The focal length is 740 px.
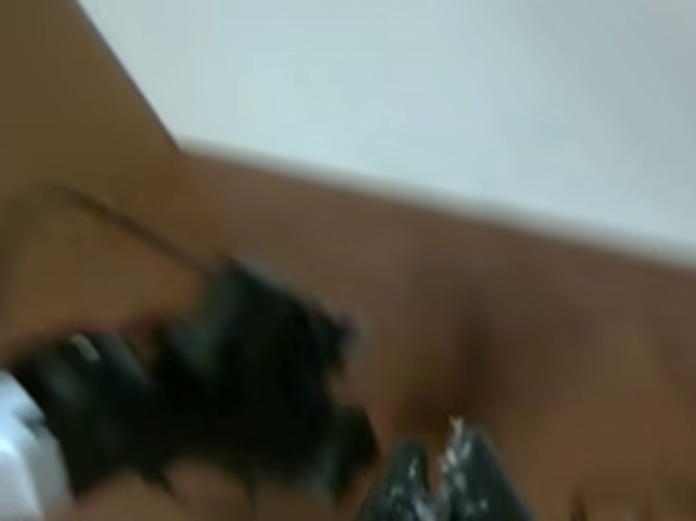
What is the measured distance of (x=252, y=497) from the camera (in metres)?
0.74

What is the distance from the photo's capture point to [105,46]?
1.05 metres

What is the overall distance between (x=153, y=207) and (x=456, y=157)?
1.674 ft

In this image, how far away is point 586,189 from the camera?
0.72 metres

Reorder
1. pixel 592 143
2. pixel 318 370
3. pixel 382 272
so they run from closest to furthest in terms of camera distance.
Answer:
pixel 318 370, pixel 592 143, pixel 382 272

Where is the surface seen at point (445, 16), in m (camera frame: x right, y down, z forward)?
(0.088, -0.217, 0.641)

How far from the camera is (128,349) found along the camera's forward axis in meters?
0.43

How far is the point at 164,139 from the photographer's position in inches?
46.06

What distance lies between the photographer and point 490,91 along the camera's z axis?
2.257 feet

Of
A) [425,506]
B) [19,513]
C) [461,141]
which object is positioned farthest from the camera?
[461,141]

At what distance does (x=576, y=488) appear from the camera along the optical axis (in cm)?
61.5

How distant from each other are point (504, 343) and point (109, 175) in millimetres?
670

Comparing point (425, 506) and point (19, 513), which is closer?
point (425, 506)

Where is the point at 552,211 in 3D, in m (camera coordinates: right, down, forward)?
(0.224, -0.053, 0.785)

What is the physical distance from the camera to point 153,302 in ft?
3.23

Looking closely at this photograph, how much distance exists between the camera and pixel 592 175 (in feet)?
2.30

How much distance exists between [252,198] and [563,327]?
496 mm

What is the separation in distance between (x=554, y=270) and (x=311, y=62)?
35.2 centimetres

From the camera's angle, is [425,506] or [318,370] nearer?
[425,506]

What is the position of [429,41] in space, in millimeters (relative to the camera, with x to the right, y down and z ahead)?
(78, -206, 681)

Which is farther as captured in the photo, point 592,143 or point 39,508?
point 592,143

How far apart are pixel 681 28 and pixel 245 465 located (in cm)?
42.8

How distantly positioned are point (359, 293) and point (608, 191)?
0.30m
